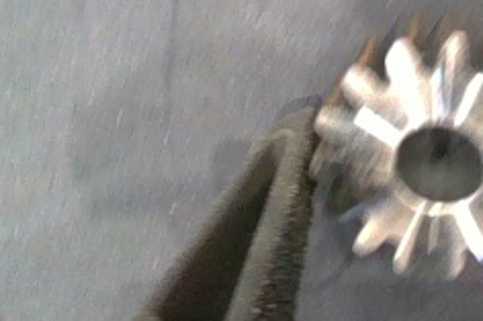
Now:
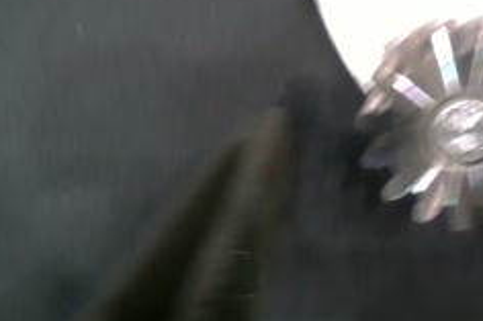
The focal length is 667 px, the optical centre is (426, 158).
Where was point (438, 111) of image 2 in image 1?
moved
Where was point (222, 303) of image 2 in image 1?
on the gripper
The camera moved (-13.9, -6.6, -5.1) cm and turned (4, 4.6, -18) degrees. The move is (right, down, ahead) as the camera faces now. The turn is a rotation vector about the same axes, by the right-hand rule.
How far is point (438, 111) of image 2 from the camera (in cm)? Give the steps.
Match in image 1: it moved, so can't triangulate
Depth ≈ 13.0 cm
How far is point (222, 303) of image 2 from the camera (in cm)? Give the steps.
Match in image 1: it moves with the camera, so can't triangulate
Depth ≈ 8.4 cm
